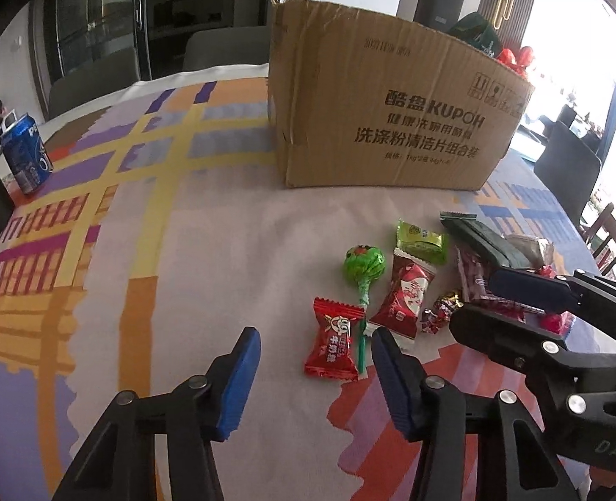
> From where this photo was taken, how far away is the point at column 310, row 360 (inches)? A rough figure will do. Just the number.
5
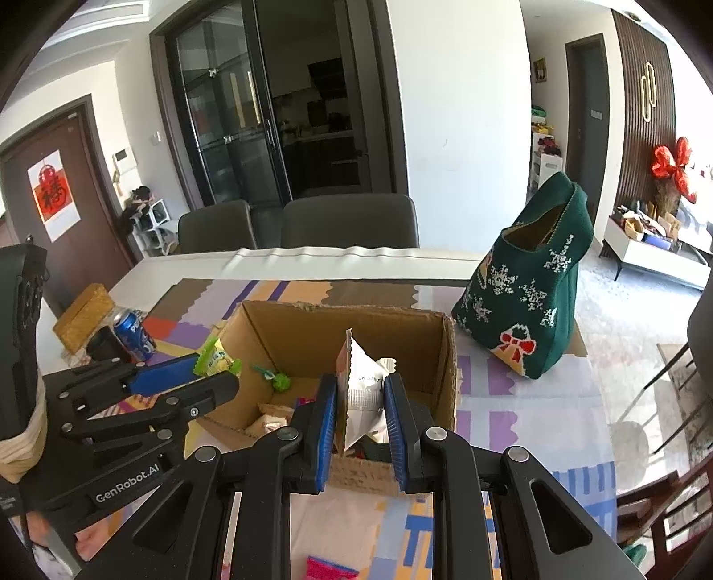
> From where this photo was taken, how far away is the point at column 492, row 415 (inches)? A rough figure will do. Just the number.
12
